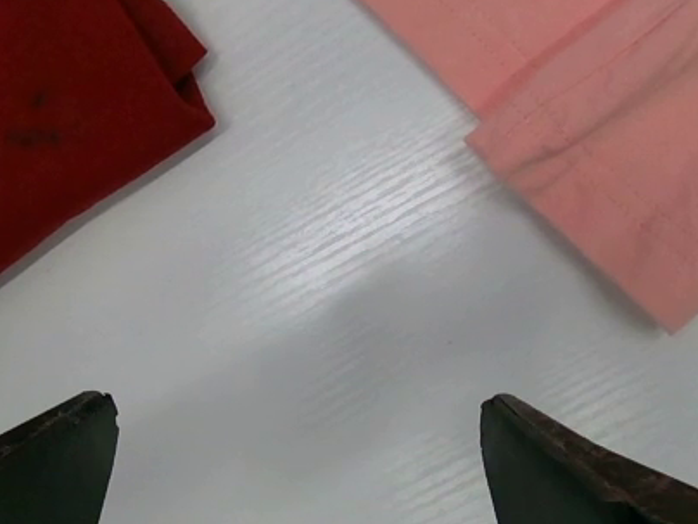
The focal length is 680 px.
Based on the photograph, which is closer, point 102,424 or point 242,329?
point 102,424

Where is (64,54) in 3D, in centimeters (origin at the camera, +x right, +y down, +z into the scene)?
(-9.5, -6.9, 22.9)

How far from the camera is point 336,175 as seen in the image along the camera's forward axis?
0.24 meters

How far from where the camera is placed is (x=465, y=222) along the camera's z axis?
23.7 centimetres

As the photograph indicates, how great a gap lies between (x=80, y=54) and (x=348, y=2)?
9.2cm

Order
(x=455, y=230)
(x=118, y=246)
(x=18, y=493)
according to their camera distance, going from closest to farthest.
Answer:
1. (x=18, y=493)
2. (x=455, y=230)
3. (x=118, y=246)

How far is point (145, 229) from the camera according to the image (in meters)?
0.26

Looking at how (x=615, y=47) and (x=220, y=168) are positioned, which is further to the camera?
(x=220, y=168)

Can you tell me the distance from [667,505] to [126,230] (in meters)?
0.22

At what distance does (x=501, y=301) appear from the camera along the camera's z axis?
0.24 metres

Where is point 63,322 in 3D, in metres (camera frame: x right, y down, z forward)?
(-0.117, 0.025, 0.270)

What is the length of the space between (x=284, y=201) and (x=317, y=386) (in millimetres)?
70

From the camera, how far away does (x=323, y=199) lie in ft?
0.81

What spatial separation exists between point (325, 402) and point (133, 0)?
15.5 centimetres

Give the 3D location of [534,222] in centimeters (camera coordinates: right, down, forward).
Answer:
(6.2, -1.3, 23.3)

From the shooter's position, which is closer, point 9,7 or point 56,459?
point 56,459

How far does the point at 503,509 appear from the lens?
0.13m

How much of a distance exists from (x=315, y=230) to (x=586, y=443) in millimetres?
153

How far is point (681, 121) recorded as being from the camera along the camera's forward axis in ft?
0.71

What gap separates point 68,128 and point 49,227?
0.04 m

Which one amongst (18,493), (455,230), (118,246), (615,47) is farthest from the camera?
(118,246)

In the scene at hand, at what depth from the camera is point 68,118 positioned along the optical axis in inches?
9.19

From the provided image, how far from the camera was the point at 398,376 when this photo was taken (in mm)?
245
